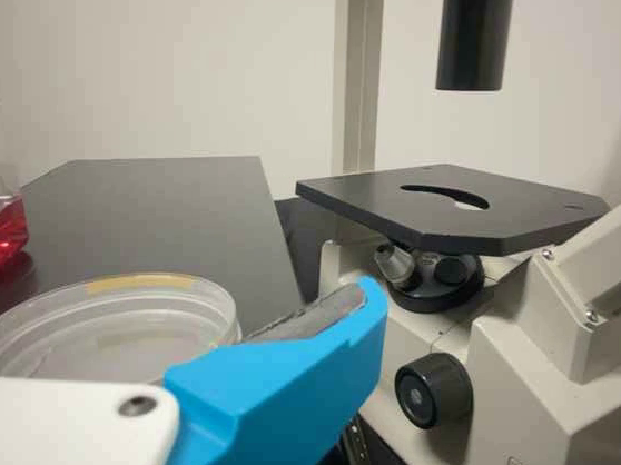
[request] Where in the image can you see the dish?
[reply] (106, 323)
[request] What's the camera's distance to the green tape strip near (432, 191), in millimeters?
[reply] not in the image
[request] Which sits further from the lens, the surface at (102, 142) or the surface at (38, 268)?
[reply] the surface at (102, 142)
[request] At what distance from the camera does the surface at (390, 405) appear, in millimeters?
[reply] about 377 mm
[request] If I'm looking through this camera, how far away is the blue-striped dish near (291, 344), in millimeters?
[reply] no blue-striped dish in view
